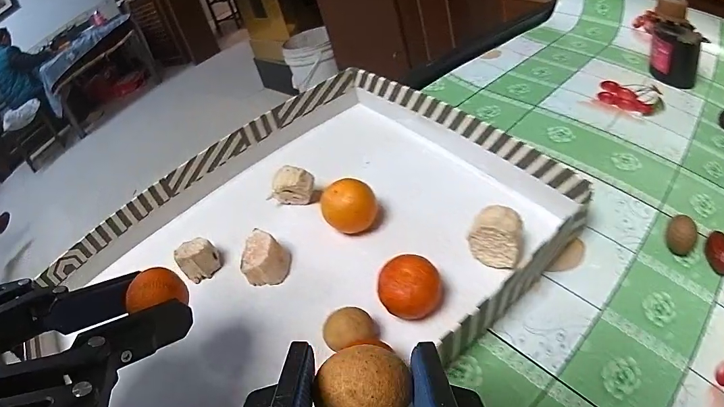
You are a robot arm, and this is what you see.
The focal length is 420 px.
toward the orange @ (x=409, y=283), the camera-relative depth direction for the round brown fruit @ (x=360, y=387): farther
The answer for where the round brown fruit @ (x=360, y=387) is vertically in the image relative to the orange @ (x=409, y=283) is down.
